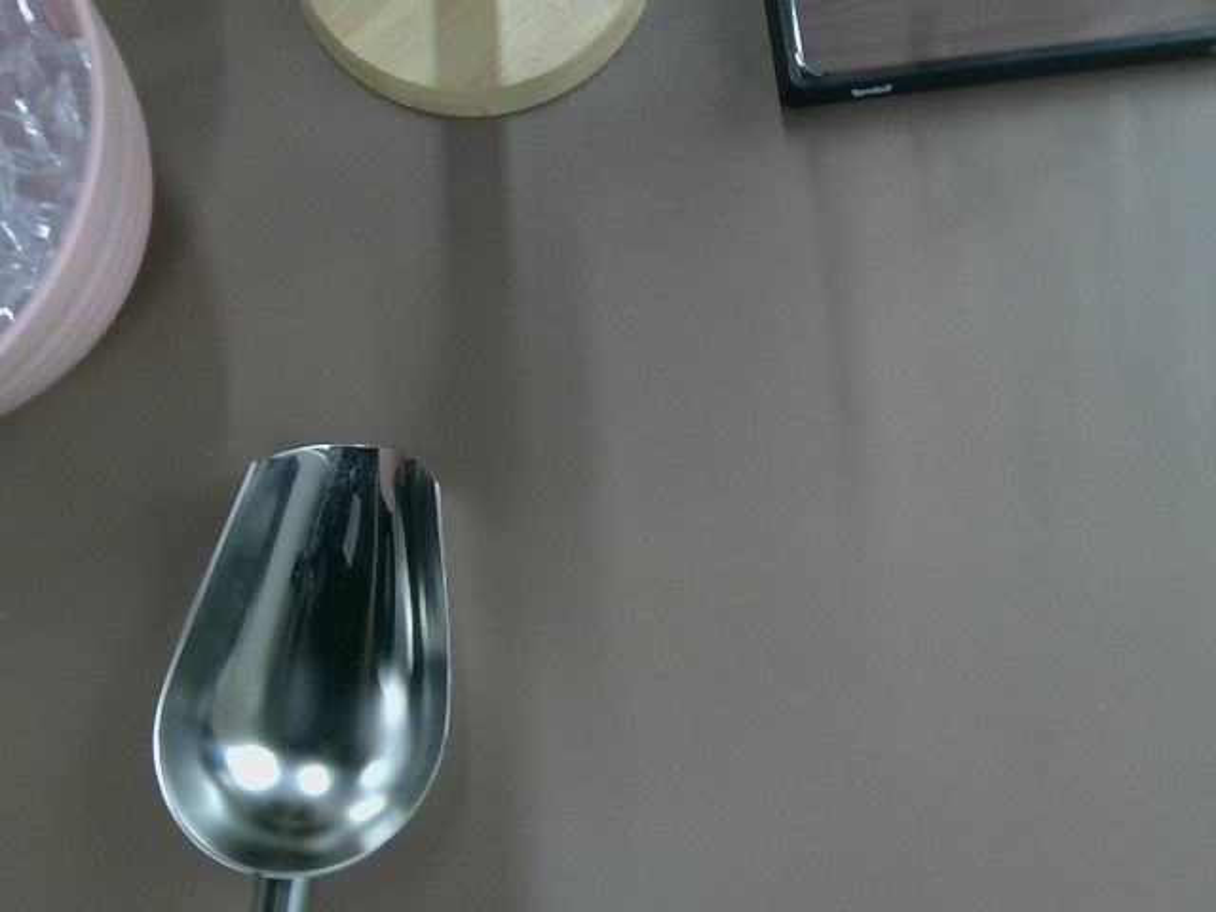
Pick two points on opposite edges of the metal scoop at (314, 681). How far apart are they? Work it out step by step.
Real size ≈ 14.9 cm
Opposite edges: (251, 873), (392, 451)
Apparent size = √((392 - 251)² + (873 - 451)²) = 445 px
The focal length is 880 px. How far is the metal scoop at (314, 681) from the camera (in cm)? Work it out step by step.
Depth = focal length · real size / apparent size = 880 · 14.9 / 445 = 29.5 cm
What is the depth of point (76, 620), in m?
0.327
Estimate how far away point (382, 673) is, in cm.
30.1
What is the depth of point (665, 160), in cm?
34.6
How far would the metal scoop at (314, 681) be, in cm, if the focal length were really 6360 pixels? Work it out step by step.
Depth = focal length · real size / apparent size = 6360 · 14.9 / 445 = 213.0 cm
